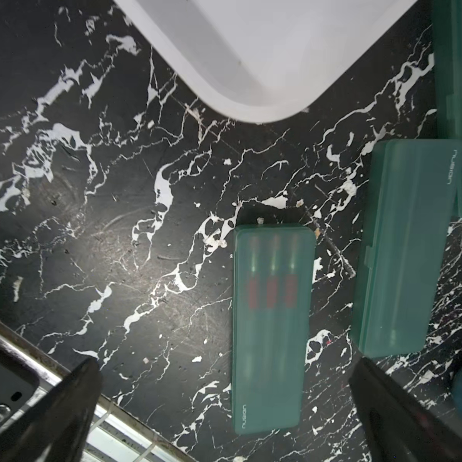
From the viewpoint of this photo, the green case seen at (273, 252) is 21.4 centimeters away.
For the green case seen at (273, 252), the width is 7.0 centimeters.
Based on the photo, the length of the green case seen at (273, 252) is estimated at 19.6 centimeters.
